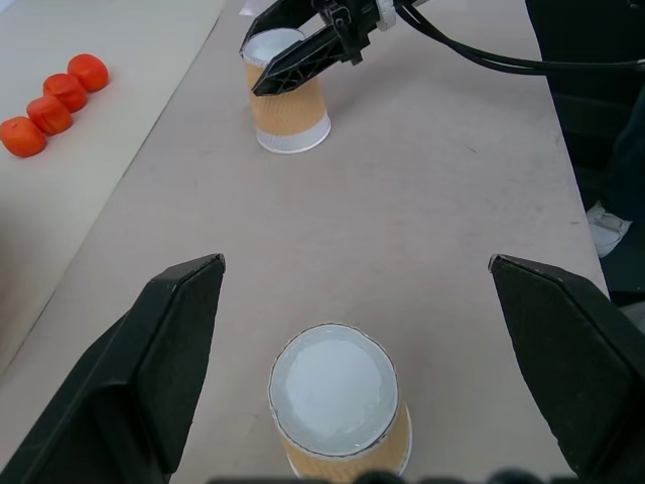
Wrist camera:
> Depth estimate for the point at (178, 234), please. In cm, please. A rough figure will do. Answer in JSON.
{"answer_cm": 32}
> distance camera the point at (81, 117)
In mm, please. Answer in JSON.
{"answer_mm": 451}
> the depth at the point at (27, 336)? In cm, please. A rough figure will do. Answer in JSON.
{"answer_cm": 29}
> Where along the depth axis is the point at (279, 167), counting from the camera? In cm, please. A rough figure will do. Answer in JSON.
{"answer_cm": 36}
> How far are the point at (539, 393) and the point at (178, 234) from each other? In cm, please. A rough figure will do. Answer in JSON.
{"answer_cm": 29}
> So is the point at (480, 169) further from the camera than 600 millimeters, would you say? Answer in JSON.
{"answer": false}
